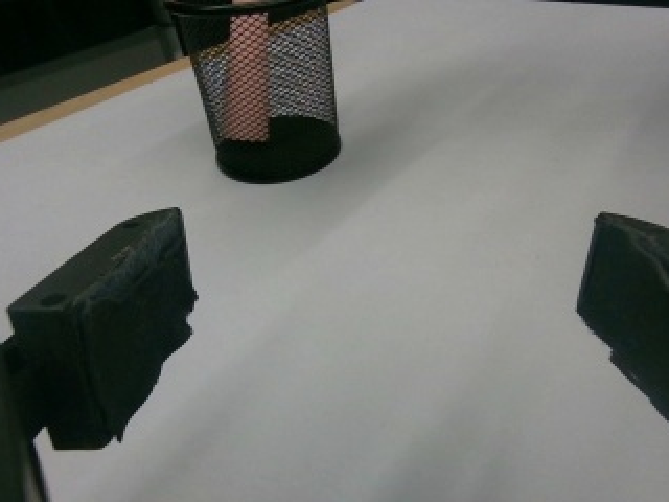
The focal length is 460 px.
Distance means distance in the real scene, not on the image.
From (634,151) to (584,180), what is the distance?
5.1cm

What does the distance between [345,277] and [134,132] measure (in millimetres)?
236

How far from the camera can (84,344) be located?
0.07 m

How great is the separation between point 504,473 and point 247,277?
13.6cm

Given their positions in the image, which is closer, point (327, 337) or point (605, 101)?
point (327, 337)

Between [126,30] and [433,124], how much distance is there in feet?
5.62

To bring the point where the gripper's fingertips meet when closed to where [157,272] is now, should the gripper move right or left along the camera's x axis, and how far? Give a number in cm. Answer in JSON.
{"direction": "left", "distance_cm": 4.7}

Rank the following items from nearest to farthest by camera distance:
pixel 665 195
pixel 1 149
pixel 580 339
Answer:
pixel 580 339 < pixel 665 195 < pixel 1 149

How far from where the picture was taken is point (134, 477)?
0.15 m

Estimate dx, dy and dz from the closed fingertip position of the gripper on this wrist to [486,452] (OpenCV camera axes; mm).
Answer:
(34, 62, 31)

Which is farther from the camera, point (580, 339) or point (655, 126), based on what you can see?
point (655, 126)

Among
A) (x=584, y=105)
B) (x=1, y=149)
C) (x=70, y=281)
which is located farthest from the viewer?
(x=1, y=149)

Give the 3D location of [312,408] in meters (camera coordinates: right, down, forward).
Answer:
(-0.008, 0.056, 0.161)

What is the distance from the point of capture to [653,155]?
0.865ft

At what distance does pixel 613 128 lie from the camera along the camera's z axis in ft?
0.96

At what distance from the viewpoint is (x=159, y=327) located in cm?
8.6

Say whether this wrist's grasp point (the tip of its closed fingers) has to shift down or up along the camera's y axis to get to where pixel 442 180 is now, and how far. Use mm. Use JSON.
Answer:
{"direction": "up", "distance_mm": 43}

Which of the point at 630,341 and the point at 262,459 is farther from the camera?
the point at 262,459

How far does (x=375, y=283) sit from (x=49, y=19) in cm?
176.7

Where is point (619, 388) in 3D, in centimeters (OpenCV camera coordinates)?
(10.0, 4.8, 15.4)

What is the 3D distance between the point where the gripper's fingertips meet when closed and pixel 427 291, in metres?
0.09

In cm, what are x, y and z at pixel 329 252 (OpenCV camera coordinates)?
(-0.2, 0.0, 22.6)

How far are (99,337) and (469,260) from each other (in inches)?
6.82

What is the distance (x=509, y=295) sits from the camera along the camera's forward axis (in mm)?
192

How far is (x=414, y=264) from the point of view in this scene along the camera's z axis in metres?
0.21

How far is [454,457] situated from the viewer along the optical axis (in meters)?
0.14

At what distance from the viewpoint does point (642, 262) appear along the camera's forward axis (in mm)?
74
